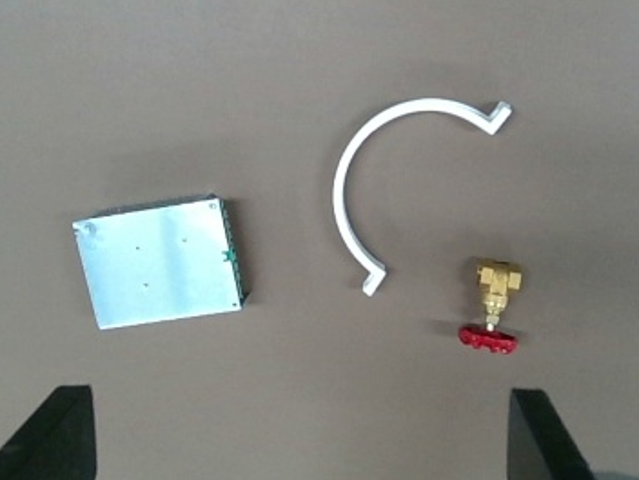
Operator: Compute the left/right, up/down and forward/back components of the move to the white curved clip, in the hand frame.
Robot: 129 mm right / 55 mm up / 419 mm forward
